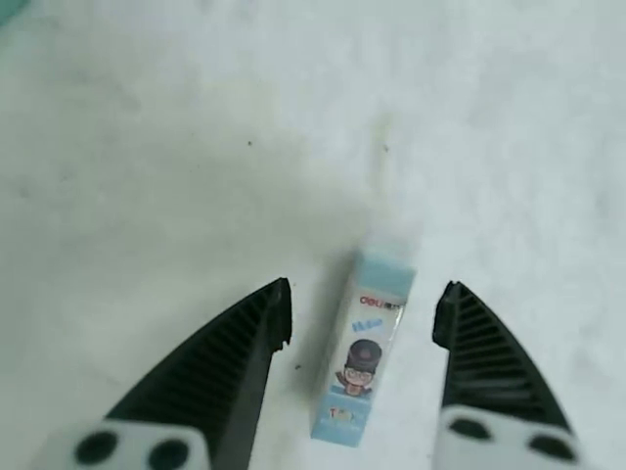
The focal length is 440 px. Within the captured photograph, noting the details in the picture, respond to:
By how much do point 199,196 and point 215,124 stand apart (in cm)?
2.3

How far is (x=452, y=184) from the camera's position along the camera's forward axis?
141 millimetres

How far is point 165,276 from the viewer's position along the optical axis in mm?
145

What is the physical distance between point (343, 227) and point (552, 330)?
8.0 centimetres

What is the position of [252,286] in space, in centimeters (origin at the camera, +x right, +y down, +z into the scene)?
(-2.4, 1.7, 14.5)

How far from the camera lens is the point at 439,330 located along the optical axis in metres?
0.118

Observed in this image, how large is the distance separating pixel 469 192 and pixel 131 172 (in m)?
0.107

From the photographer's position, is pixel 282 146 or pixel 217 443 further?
pixel 282 146

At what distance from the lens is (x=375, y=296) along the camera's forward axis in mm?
136

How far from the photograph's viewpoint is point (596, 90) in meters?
0.137

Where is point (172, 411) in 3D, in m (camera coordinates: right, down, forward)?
(-0.029, 0.034, 0.085)

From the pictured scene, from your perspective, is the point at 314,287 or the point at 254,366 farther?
the point at 314,287

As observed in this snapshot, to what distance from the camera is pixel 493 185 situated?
5.57 inches

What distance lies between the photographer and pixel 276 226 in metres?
0.142

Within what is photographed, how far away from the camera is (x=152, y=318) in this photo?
0.148 metres

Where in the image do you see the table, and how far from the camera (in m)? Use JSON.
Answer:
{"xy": [146, 147], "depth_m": 0.137}

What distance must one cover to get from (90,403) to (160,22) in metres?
0.127
